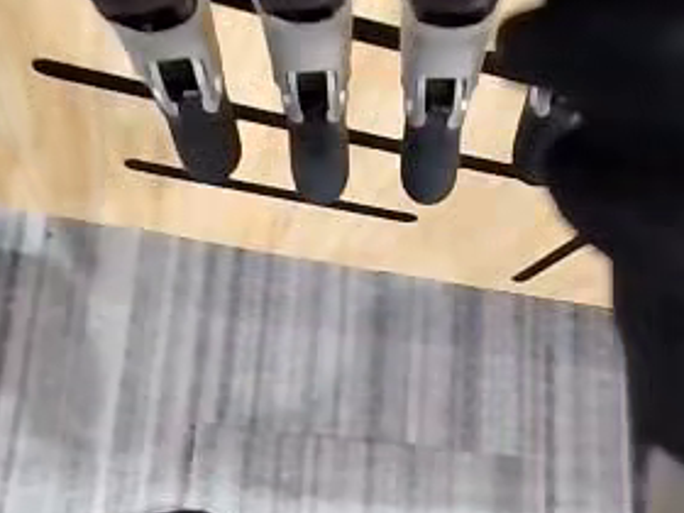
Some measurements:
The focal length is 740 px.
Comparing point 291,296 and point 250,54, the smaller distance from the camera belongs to point 250,54.
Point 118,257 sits 704 mm from the camera.
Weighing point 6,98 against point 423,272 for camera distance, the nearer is point 6,98.
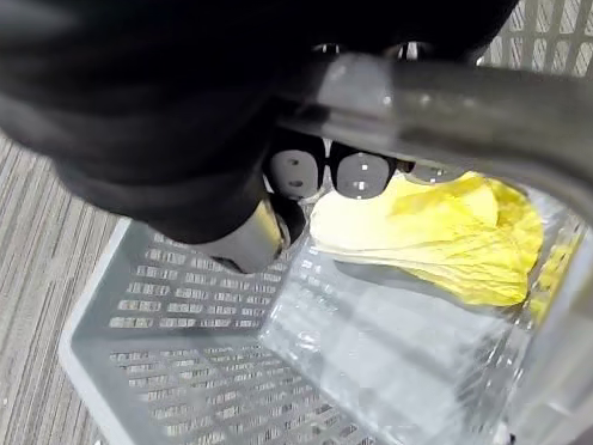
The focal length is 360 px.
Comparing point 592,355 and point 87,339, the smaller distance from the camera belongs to point 592,355.
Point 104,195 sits 66 mm from the camera.
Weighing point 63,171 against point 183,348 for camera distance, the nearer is point 63,171.
